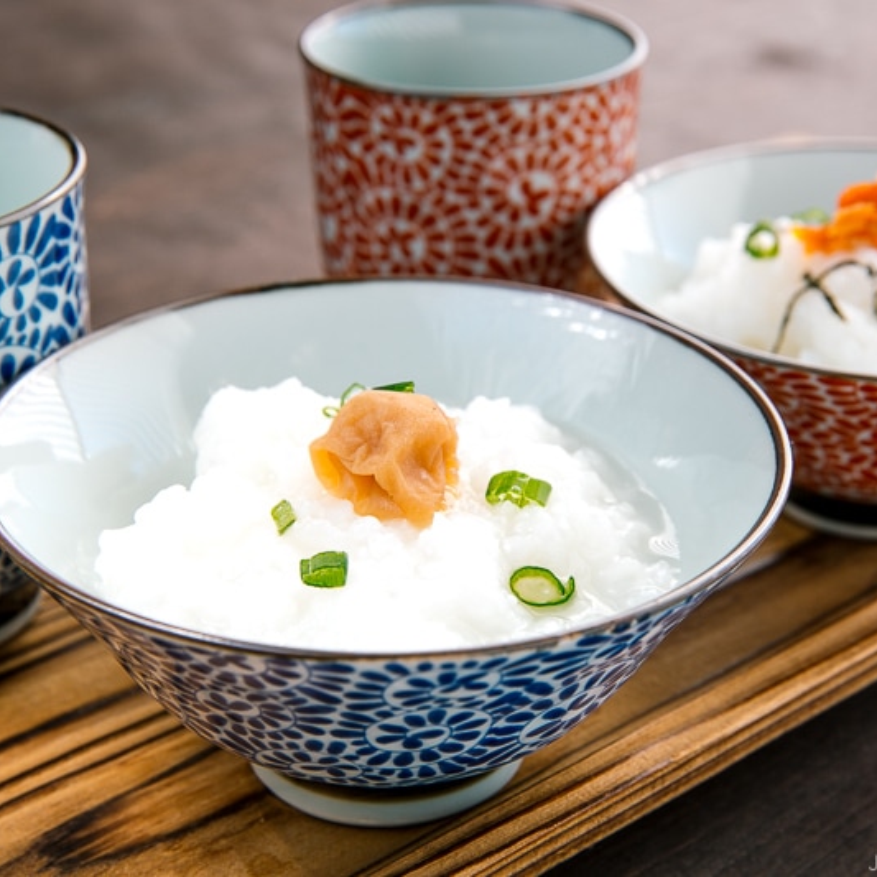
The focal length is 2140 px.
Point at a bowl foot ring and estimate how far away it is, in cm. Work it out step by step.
Pixel: (384, 800)
Opposite edges: (265, 787), (505, 784)
Span in the image = √((505 − 265)² + (787 − 784)²) = 240 px
Actual span ≈ 3.8 cm
Depth = focal length × actual span ÷ span in the image = 2140 × 3.8 ÷ 240 = 33.9 cm
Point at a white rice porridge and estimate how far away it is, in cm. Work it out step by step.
Pixel: (389, 561)
Opposite edges: (102, 537), (670, 537)
Span in the image = 670 − 102 = 568 px
Actual span ≈ 9.0 cm
Depth = focal length × actual span ÷ span in the image = 2140 × 9.0 ÷ 568 = 33.9 cm
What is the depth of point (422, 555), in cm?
33.6
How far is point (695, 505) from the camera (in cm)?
36.2
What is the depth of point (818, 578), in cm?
41.0
